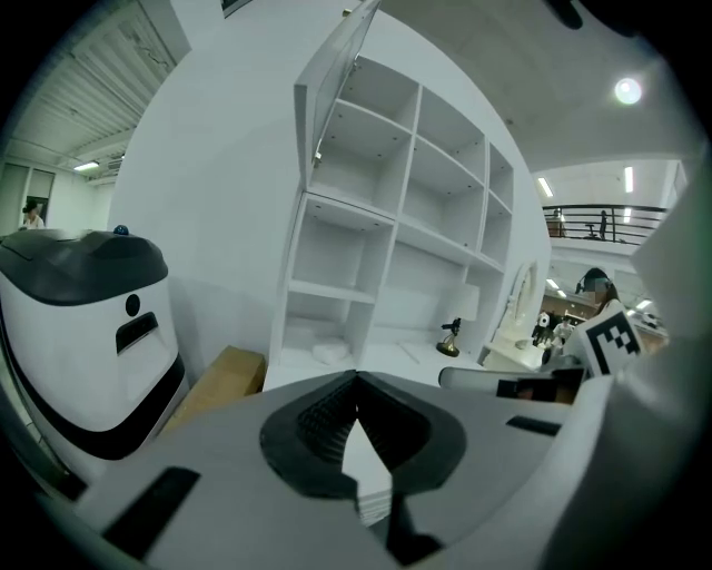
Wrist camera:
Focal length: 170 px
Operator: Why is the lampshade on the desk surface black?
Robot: It isn't black; the lampshade is white.
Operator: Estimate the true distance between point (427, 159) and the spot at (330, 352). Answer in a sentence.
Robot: The segment joining point (427, 159) and the spot at (330, 352) has a length of 79.9 cm.
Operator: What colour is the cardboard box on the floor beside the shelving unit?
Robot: Brown.
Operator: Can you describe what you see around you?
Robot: You are in a bright indoor space facing a tall shelving unit with mostly empty compartments and a small lamp on its desk-like surface. A rounded machine stands to the left, and to the right there are people, a vanity-style mirror and an upper level with a railing. Your gripper is in the foreground.
